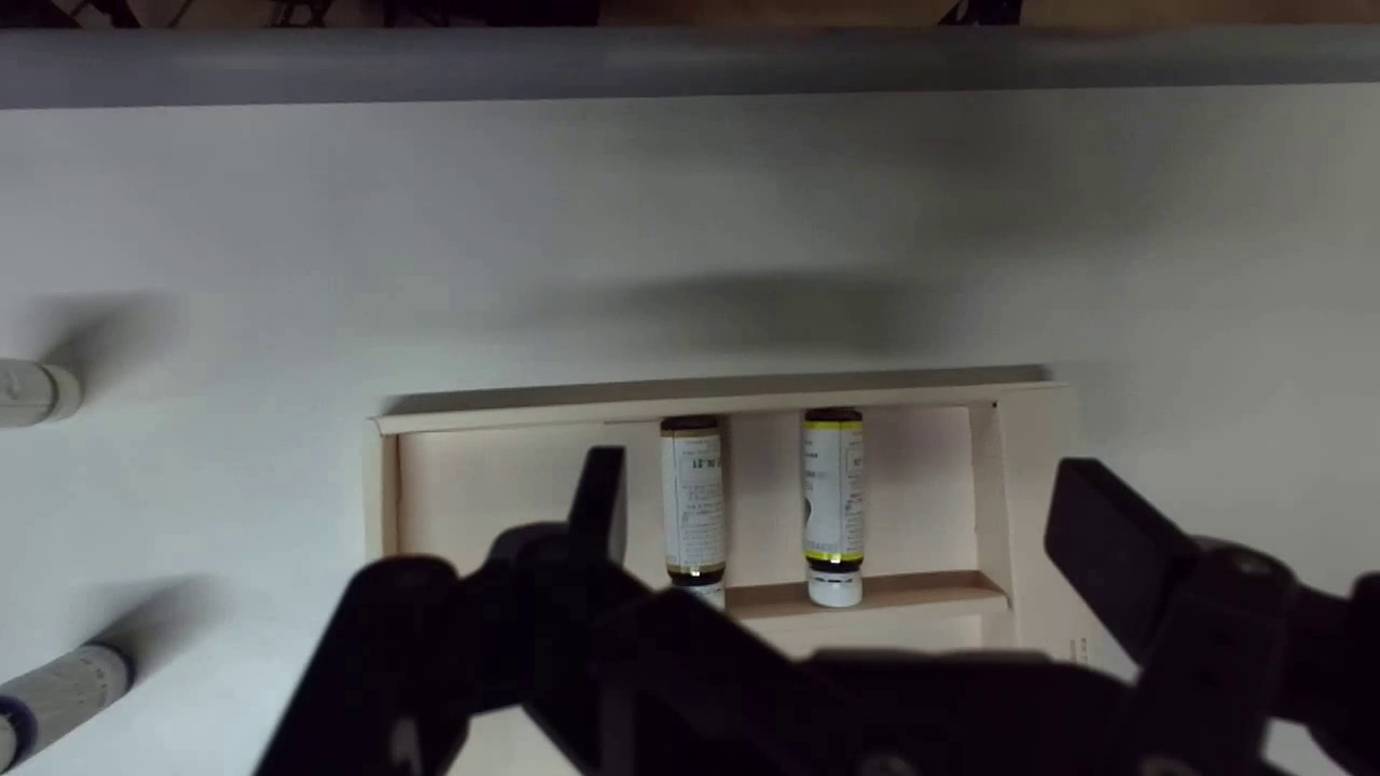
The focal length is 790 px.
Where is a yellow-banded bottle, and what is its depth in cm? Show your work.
Pixel: (833, 485)
Edges: (832, 409), (835, 607)
Span in the image = √((835 − 832)² + (607 − 409)²) = 198 px
True span ≈ 8.1 cm
Depth = focal length × true span ÷ span in the image = 790 × 8.1 ÷ 198 = 32.3 cm
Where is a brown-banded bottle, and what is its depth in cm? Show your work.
Pixel: (692, 496)
Edges: (664, 513), (725, 511)
Span in the image = √((725 − 664)² + (513 − 511)²) = 61 px
True span ≈ 2.4 cm
Depth = focal length × true span ÷ span in the image = 790 × 2.4 ÷ 61 = 31.1 cm
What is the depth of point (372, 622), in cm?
9.8
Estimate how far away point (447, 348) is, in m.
0.32
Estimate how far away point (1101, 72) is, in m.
0.38
